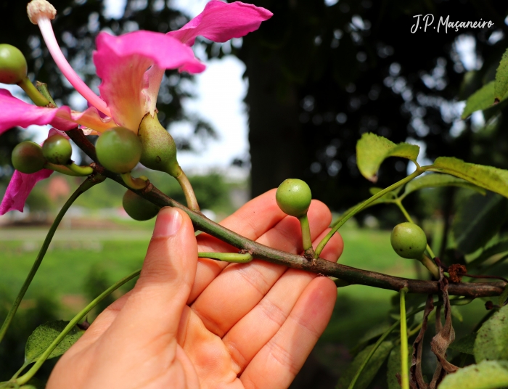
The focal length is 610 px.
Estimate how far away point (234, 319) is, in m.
0.355
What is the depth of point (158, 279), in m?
0.295
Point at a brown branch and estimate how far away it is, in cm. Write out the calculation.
Pixel: (284, 256)
Edge pixels: (67, 133), (498, 292)
Span in the image = √((498 - 67)² + (292 - 133)²) = 459 px
Actual span ≈ 23.0 cm
Depth = focal length · actual span / span in the image = 610 · 23.0 / 459 = 30.6 cm
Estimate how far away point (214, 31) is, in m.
0.301
